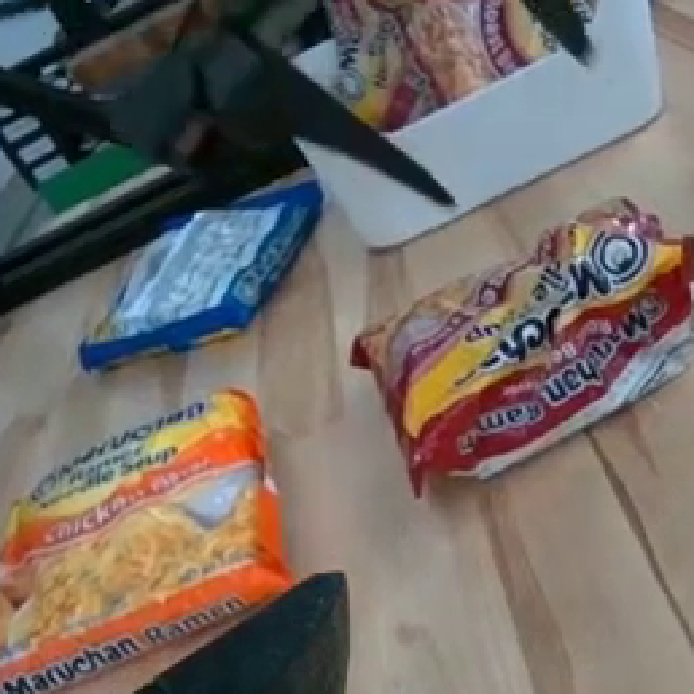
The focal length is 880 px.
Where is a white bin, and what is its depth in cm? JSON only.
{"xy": [563, 108], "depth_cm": 44.1}
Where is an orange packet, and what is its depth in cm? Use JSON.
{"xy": [143, 533], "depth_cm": 31.9}
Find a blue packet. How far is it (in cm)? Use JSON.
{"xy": [203, 275], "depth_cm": 49.0}
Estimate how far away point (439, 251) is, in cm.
44.8
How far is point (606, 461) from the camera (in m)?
0.29
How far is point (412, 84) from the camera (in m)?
0.48
